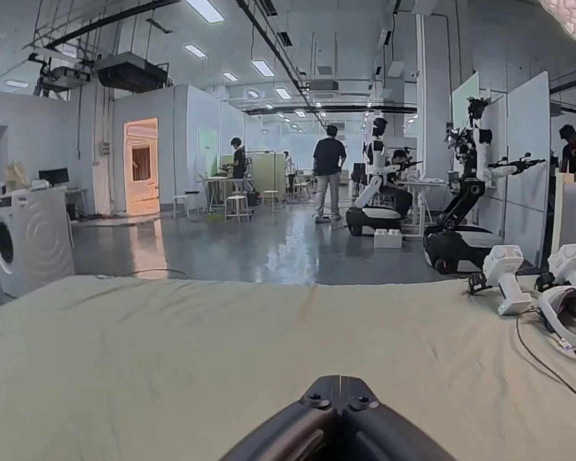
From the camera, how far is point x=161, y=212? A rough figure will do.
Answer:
Around 6.9 m.
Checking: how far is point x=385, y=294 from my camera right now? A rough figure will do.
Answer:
Around 0.9 m.
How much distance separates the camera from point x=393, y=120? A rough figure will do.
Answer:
Around 6.7 m.
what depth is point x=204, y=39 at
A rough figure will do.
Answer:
Around 6.5 m.
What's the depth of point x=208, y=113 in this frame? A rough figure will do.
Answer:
Around 7.3 m.
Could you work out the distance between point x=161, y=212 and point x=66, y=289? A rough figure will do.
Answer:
Around 6.3 m.
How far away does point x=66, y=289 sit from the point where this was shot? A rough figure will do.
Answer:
Around 1.0 m.
